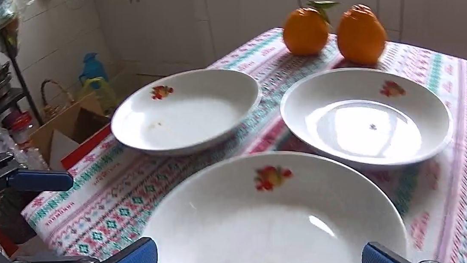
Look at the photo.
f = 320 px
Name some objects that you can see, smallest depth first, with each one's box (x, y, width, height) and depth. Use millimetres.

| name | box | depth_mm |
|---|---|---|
| white plate | [281, 69, 171, 99] | 348 |
| white plate | [111, 69, 148, 86] | 399 |
| orange fruit | [337, 5, 50, 61] | 431 |
| orange fruit | [283, 8, 47, 48] | 475 |
| cardboard box | [31, 95, 79, 74] | 1044 |
| wicker basket | [41, 79, 34, 43] | 1143 |
| blue plastic bottle | [79, 53, 29, 37] | 1502 |

